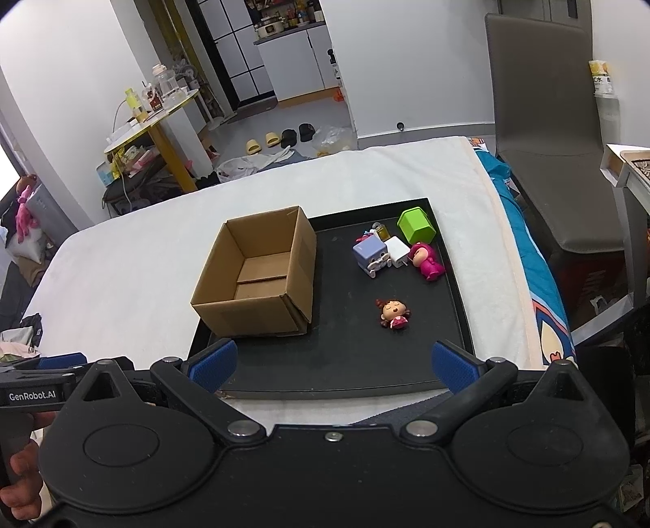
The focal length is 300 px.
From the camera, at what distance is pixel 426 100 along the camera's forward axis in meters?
1.34

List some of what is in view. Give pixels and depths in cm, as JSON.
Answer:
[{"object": "doll", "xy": [393, 314], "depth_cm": 38.0}]

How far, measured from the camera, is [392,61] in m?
1.20

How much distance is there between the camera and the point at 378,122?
1476 millimetres

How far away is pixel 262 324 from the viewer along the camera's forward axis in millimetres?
388

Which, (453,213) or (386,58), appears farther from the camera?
(386,58)

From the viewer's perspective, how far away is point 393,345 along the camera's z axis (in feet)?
1.23

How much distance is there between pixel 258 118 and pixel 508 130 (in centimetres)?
233.6

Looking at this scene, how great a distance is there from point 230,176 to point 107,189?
783 mm

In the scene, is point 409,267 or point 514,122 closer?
point 409,267

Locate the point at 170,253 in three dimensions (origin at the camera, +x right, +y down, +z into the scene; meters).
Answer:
(-0.404, -0.043, 0.660)

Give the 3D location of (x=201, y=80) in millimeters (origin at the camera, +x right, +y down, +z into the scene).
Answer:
(-1356, -1923, 2397)

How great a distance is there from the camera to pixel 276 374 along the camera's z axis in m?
0.39

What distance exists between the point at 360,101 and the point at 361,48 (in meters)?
0.30

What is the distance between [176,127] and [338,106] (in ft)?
4.00

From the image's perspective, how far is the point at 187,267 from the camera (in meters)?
0.60

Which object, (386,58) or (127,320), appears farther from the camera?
(386,58)

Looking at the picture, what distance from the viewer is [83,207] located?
4.116 feet
